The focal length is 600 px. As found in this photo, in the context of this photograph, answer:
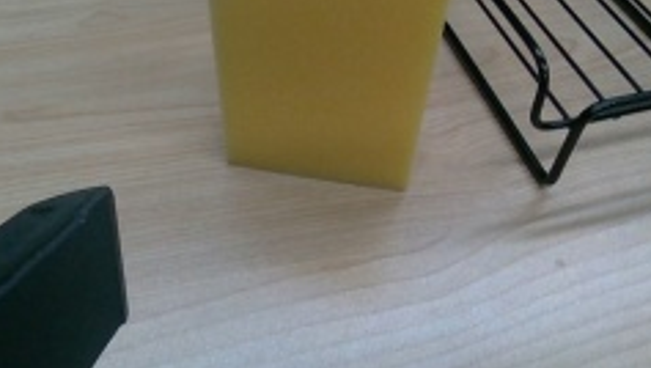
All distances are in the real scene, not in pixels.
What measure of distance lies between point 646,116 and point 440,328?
5.74 inches

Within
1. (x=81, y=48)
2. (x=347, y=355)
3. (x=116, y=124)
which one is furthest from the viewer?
(x=81, y=48)

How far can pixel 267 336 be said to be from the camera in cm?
18.8

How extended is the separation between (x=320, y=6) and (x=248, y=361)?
10.7cm

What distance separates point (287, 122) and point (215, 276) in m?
0.057

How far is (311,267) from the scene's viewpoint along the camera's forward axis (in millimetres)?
203

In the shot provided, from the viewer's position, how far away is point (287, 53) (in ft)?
0.600

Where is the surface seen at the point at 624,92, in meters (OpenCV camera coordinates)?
(0.138, -0.042, 0.269)

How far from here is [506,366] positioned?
0.185 metres

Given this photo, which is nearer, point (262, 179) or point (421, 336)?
point (421, 336)

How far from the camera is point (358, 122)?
200mm

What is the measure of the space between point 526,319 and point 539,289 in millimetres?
13

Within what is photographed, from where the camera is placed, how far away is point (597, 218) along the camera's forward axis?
0.727 ft

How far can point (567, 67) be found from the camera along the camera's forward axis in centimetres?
27.8

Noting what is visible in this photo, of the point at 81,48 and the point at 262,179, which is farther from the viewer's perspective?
the point at 81,48

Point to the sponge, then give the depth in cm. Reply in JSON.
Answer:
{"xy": [330, 12], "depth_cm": 16.9}

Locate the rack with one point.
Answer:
(646,23)

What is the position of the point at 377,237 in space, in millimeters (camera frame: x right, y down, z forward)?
(19, 19, 212)

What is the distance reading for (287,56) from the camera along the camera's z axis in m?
0.183
